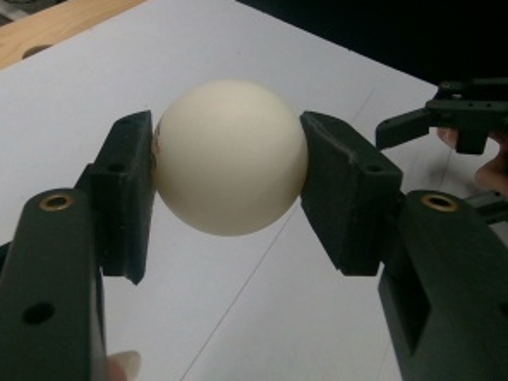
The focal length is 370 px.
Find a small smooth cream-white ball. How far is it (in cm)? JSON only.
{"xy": [229, 148], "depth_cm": 9.9}
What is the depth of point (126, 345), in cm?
20.7
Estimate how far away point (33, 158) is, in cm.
28.8
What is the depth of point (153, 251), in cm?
24.9
